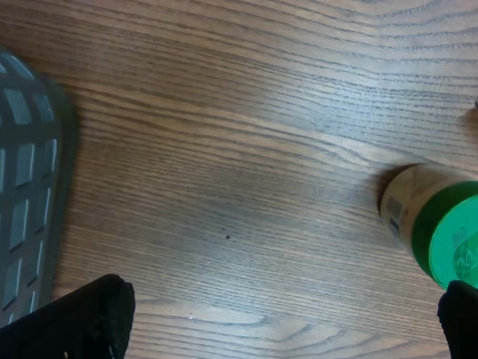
> How much more must the gripper move forward for its fingers to be level with the barcode seen at (394, 207) (inches)?
4.9 inches
> How much more must the gripper move forward for its fingers to be level with the grey basket seen at (18, 111) (inches)?
3.4 inches
> How much more must the gripper move forward for its fingers to be level with the green-lid jar seen at (467, 227) (inches)?
3.0 inches
> In this picture, the grey basket seen at (18, 111) is left of the gripper or right?
left
> Figure out whether the green-lid jar seen at (467, 227) lies left or right of the hand.
right
> Does the end effector have to travel left to line up with the barcode seen at (394, 207)?
nope
